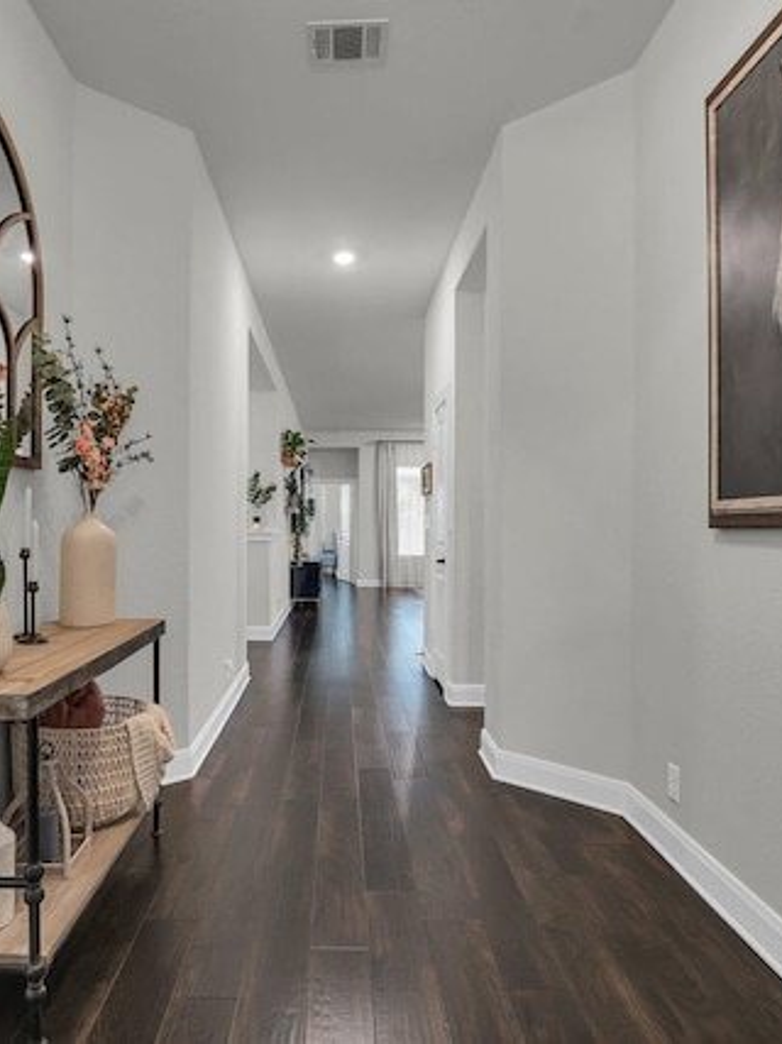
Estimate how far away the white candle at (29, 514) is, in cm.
237.5
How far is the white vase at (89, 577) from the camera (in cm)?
237.3
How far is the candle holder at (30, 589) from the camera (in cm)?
210.5
